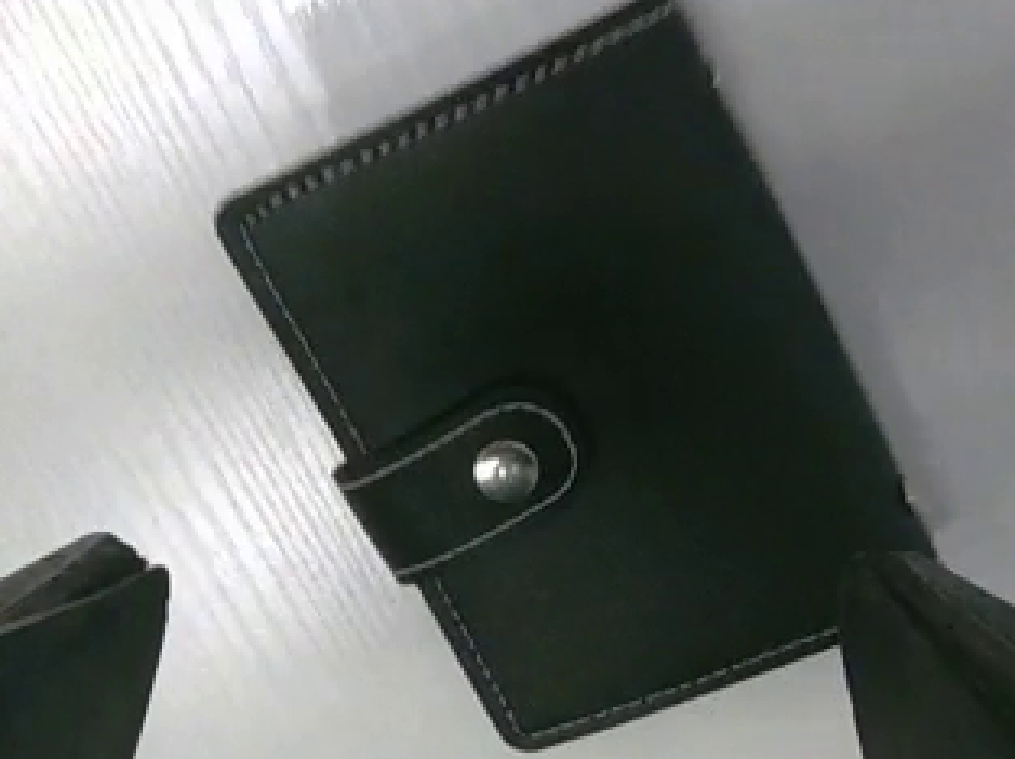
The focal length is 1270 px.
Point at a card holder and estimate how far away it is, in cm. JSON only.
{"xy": [536, 293], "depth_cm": 20.6}
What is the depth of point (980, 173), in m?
0.21
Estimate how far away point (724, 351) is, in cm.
20.9
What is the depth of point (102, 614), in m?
0.13
